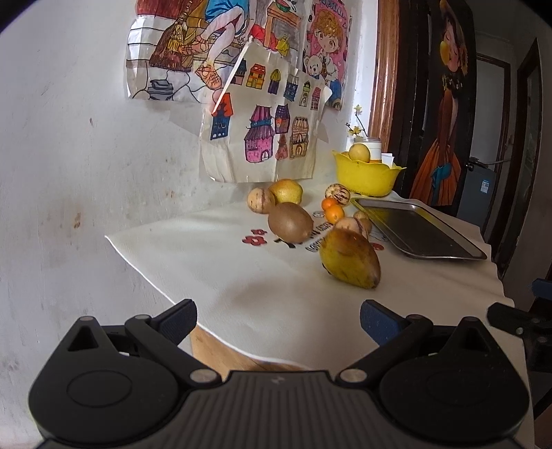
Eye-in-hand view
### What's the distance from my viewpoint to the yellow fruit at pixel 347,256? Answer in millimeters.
239 mm

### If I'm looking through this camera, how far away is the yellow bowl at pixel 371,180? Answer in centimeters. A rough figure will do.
63 cm

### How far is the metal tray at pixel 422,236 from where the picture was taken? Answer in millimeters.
429 mm

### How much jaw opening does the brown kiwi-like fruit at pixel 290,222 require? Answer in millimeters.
62 mm

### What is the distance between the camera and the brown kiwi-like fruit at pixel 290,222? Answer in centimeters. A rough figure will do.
33 cm

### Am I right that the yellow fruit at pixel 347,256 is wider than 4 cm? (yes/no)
yes

